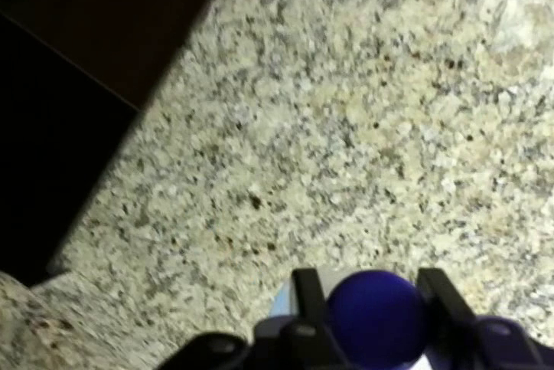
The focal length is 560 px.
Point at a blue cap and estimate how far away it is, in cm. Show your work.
Pixel: (375, 302)
Edge pixels: (340, 282), (417, 359)
Size in pixels = sqrt((417 - 340)^2 + (359 - 282)^2) = 109 px
Real size: about 2.9 cm
Distance from the camera = focal length * real size / size in pixels = 560 * 2.9 / 109 = 14.9 cm
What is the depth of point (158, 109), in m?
0.488
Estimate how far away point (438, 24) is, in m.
0.435
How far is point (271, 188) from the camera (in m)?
0.483
